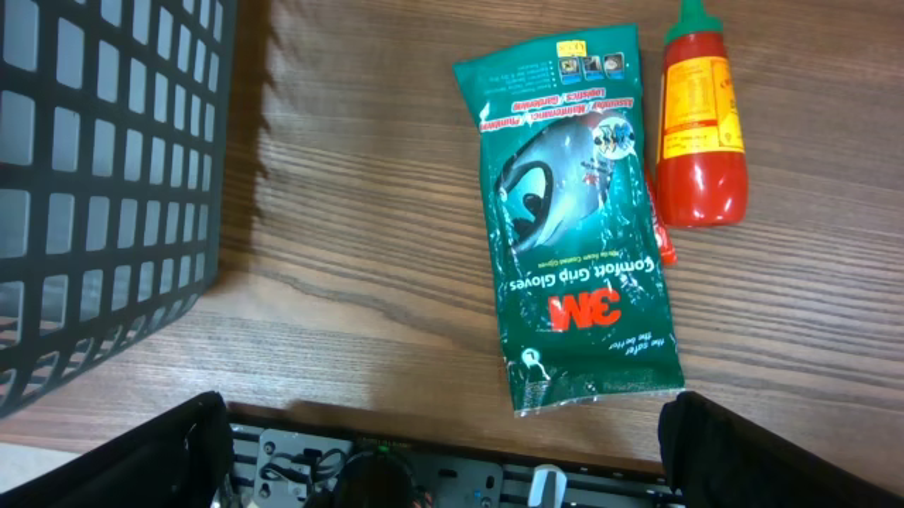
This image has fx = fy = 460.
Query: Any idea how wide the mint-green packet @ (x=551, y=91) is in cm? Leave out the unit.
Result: 12.6
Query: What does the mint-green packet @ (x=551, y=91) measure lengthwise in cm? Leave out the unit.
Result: 28.2
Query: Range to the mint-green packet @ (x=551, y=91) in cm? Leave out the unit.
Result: 34.0
